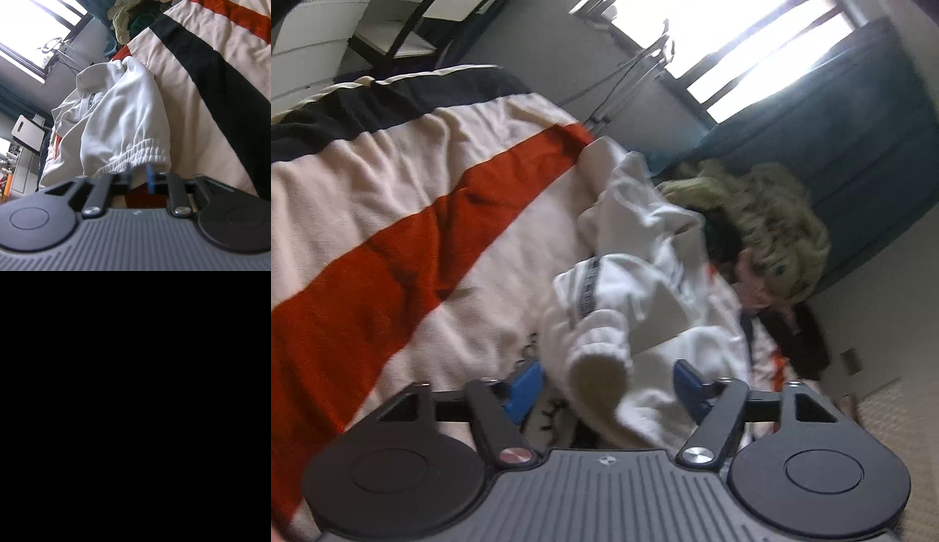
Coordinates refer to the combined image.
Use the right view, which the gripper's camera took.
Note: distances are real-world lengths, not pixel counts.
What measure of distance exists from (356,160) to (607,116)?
4.944ft

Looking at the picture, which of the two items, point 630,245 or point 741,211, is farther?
point 741,211

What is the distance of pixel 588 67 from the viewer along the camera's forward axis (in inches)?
52.97

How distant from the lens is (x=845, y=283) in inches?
69.52

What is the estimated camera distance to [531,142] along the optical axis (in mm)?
458

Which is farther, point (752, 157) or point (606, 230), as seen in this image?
point (752, 157)

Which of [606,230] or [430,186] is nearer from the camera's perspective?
[430,186]

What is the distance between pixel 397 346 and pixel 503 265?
136 mm

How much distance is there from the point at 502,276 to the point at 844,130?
2.005 meters

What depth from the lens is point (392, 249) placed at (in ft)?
0.664

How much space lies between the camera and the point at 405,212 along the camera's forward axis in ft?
0.741

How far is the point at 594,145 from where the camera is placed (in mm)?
517

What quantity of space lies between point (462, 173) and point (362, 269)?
172 millimetres

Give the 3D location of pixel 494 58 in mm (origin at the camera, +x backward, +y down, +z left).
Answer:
(-1318, -1305, 645)

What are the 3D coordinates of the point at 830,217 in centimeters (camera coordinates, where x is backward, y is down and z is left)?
(-160.8, -46.4, -143.8)

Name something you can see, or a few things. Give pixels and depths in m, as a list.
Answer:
- striped blanket [397,209]: 0.219 m
- dark blue curtain [855,146]: 1.292 m

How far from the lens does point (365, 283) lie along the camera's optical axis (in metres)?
0.174

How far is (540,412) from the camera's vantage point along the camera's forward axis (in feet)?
0.795
